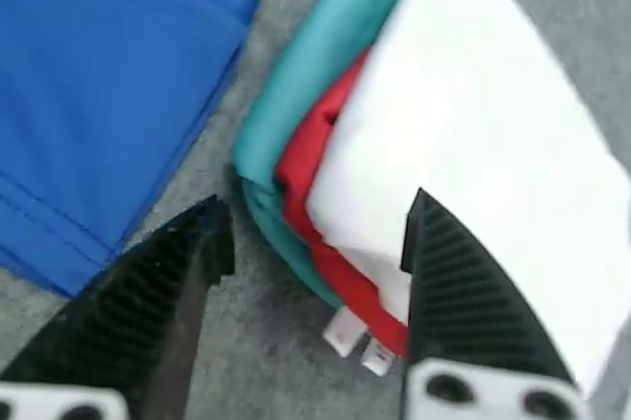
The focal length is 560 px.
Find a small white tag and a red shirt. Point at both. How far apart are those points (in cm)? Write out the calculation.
Small white tag: at (346, 329), depth ≈ 23.9 cm
Red shirt: at (295, 171), depth ≈ 18.7 cm
Difference across the image ≈ 7.4 cm
Depth difference = 23.9 - 18.7 = 5.2 cm
Straight-line distance = √(difference across the image² + depth difference²) = √(7.4² + 5.2²) = 9.0 cm
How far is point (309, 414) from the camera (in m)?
0.242
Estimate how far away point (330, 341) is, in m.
0.240
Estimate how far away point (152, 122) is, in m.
0.194
